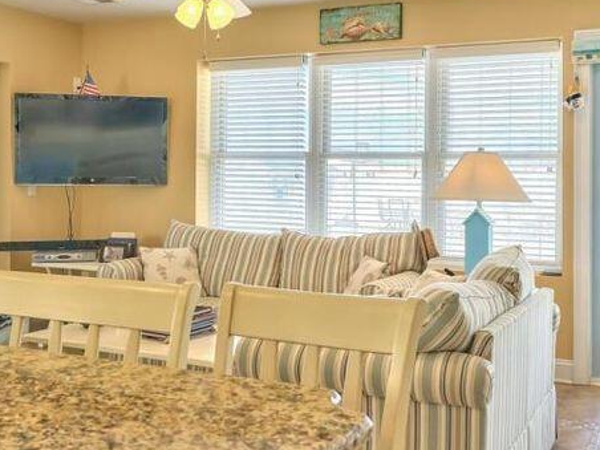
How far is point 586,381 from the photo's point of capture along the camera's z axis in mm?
4575

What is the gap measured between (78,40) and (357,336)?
18.2ft

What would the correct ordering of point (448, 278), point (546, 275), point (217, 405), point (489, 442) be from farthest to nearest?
point (546, 275) → point (448, 278) → point (489, 442) → point (217, 405)

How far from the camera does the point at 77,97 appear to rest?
5566mm

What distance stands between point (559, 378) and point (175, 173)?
10.3ft

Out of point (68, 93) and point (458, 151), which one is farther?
point (68, 93)

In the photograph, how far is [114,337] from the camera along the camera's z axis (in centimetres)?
357

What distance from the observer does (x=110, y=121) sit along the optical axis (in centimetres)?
564

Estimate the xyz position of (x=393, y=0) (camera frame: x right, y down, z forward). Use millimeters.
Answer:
(634, -1519, 5024)

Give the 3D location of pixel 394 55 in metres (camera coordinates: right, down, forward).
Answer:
(0.64, -1.15, 5.05)

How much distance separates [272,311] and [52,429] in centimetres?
48

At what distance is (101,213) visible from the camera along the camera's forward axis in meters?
6.19

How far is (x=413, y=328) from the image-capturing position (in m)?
1.16

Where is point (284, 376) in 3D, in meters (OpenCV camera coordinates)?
(-0.05, 0.50, 2.58)

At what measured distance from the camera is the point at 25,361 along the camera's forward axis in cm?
118

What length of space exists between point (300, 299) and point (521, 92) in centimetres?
387

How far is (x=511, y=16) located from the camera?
4.68m

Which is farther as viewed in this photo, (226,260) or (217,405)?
(226,260)

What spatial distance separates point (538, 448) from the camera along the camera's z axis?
3179mm

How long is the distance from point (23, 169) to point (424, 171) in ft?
9.29

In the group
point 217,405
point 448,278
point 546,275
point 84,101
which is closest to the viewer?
point 217,405

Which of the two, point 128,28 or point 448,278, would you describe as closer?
point 448,278

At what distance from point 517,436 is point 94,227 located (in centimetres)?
429
